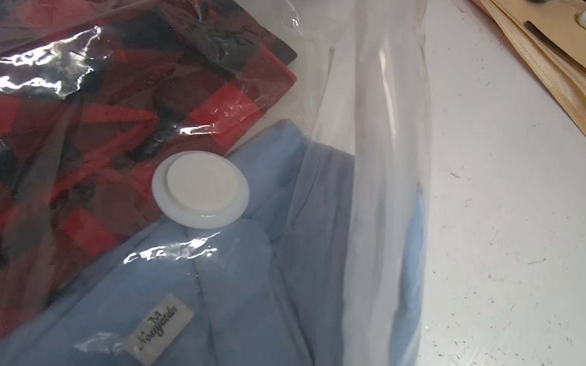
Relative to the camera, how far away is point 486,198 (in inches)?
9.97

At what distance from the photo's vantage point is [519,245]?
237 millimetres

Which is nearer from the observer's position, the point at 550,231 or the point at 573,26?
the point at 550,231

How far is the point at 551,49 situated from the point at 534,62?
0.126 feet

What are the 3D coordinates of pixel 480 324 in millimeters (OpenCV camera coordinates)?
(133, 93, 210)

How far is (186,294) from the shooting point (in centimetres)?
17.2

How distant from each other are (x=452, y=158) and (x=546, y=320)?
0.14 metres

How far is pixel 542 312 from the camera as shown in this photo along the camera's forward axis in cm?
21.5

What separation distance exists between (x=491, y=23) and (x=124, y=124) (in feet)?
1.16

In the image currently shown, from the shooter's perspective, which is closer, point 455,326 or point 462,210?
point 455,326

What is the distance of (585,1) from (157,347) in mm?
525

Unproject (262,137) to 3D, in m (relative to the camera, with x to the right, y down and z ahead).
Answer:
(-0.017, -0.026, 0.227)

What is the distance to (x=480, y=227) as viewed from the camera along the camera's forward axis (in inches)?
9.54

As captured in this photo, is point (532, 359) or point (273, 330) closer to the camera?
point (273, 330)

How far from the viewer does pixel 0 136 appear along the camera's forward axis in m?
0.19

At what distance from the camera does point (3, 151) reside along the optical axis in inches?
7.57

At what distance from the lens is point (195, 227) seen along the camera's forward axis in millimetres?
178
